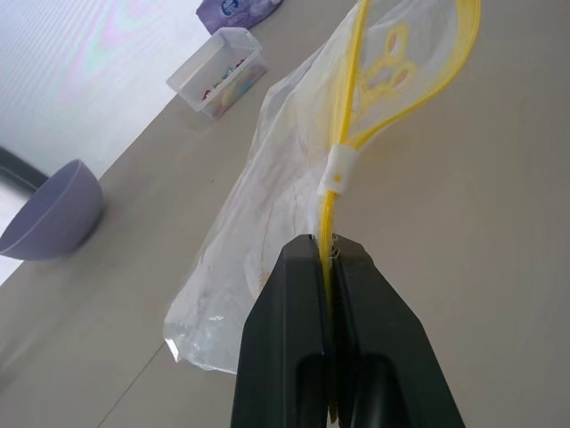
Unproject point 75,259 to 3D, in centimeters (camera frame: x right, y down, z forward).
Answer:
(-24.1, 5.2, 39.9)

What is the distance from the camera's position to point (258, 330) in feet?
0.21

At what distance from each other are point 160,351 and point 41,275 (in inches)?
13.09

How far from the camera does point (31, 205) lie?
0.47 meters

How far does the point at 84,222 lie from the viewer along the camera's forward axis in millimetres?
415

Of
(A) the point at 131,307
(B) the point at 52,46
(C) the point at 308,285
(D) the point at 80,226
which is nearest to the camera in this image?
(C) the point at 308,285

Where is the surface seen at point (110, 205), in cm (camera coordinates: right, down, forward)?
(-22.0, -1.1, 44.0)

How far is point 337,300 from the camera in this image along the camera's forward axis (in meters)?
0.07

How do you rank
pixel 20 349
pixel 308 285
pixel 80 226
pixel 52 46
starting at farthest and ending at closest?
pixel 52 46 → pixel 80 226 → pixel 20 349 → pixel 308 285

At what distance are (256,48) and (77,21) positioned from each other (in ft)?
1.59

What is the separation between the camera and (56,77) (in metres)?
0.68

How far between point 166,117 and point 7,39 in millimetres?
376

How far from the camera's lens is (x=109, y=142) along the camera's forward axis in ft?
2.49

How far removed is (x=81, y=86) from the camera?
2.309 feet

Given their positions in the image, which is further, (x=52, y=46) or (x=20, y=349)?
(x=52, y=46)

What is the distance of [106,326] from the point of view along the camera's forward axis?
267 millimetres

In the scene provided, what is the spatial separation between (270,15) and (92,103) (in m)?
0.43

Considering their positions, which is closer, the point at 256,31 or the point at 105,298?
the point at 105,298

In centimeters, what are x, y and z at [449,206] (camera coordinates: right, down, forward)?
(7.0, -0.3, 15.0)

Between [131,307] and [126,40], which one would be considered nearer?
[131,307]

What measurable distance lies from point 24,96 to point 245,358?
2.706 feet

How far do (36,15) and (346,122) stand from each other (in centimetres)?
78.4

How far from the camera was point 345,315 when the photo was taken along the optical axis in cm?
6.5
